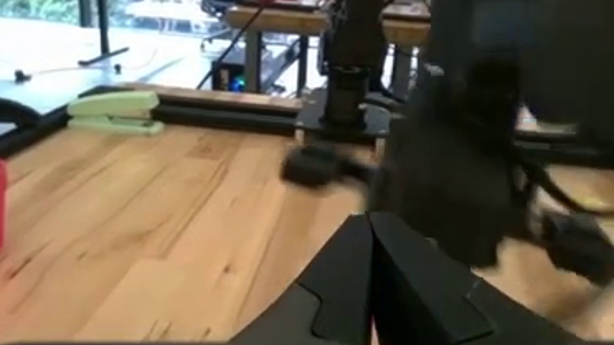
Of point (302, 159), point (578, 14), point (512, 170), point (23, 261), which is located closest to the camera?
point (578, 14)

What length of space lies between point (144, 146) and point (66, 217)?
0.599ft

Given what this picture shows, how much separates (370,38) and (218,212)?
0.285 meters

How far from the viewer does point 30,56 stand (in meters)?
3.995

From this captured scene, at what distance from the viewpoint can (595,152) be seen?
687mm

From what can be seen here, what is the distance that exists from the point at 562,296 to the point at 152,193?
38.3 cm

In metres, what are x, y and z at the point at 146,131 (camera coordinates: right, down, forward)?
(-0.207, -0.054, 0.692)

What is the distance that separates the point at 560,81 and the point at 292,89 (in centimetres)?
297.1

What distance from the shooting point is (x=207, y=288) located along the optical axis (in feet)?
1.328

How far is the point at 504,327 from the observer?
0.202 ft

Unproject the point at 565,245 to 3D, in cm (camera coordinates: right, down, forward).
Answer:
(13.3, 3.7, 27.3)

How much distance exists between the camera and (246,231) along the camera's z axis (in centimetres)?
48.6

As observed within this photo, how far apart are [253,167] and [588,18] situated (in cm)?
46.6

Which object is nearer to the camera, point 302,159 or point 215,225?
point 302,159

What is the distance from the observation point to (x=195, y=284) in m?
0.408

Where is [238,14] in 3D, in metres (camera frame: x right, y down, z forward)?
(-0.248, -0.576, 1.916)

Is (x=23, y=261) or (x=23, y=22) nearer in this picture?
(x=23, y=261)

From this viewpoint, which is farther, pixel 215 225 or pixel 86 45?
pixel 86 45

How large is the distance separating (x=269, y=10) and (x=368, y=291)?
6.451 ft

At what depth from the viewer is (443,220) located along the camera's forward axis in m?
0.228

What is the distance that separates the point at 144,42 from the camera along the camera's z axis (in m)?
4.459

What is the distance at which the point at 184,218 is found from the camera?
0.502 meters

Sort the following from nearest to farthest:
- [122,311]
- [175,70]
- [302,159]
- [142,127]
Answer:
[302,159], [122,311], [142,127], [175,70]
